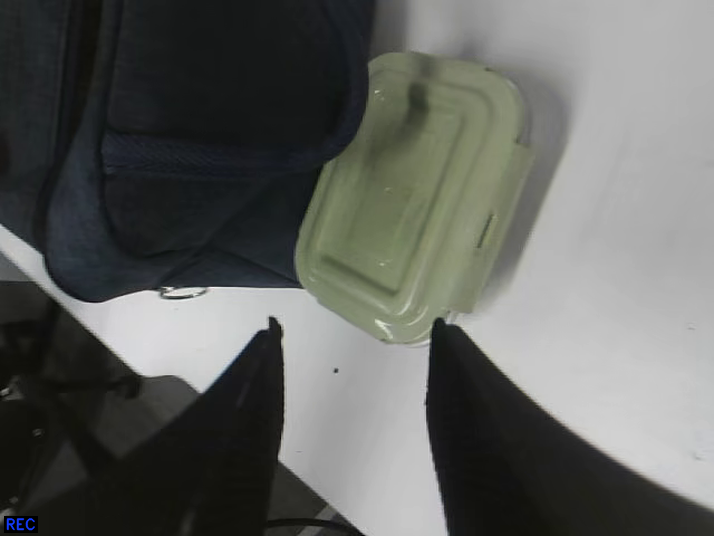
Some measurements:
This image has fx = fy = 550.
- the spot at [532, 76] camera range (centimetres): 31
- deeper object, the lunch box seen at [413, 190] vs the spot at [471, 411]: lunch box seen at [413, 190]
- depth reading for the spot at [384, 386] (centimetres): 35
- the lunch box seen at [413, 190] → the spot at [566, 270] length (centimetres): 9
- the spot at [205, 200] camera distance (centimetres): 26
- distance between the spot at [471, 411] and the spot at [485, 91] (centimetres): 21
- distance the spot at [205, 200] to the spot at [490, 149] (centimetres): 14
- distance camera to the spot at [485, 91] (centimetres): 26
